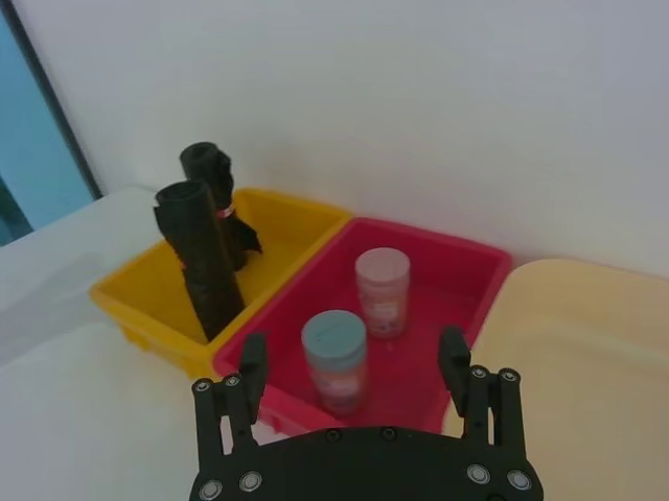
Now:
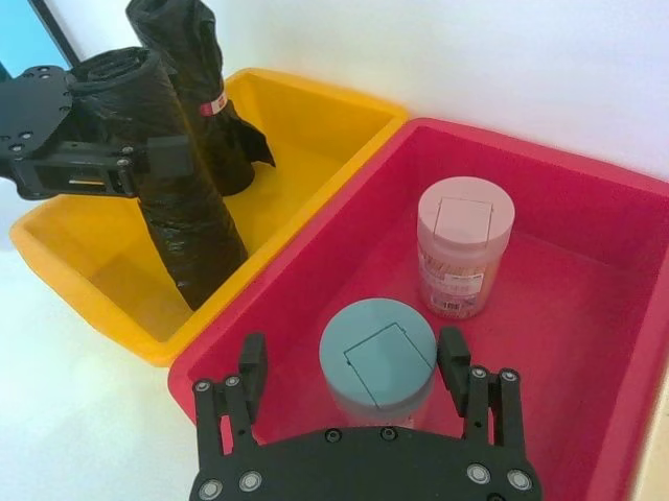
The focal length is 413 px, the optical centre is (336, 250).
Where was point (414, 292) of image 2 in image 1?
hidden
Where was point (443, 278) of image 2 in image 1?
[374, 306]
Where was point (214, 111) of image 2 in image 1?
[225, 215]
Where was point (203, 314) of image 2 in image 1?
[229, 330]
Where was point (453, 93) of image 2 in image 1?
[376, 202]
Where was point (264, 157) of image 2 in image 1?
[255, 246]
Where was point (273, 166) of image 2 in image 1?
[260, 253]
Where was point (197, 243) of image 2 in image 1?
[217, 296]
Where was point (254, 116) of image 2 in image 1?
[247, 219]
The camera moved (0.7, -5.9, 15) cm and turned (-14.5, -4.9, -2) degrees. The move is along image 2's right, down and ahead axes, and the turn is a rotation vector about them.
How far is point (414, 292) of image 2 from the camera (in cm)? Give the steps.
Same point in image 1: hidden, so can't triangulate
Depth ≈ 28.1 cm
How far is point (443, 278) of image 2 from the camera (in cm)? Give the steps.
Same point in image 1: (374, 306)
Lens distortion: small
With the camera's turn undone = (374, 306) rotated by (14.5, 4.9, 2) degrees = (410, 203)
Parallax in y = 203 - 278 = -75 px
Pixels from centre = 203 - 250 = -47 px
Depth = (focal length · move down - pixels from centre · move ahead) / parallax = (413 · (-5.9) - (-47) · 15) / (-75) = (-2436.7 - (-705)) / (-75) = -1731.7 / (-75) = 23.1 cm
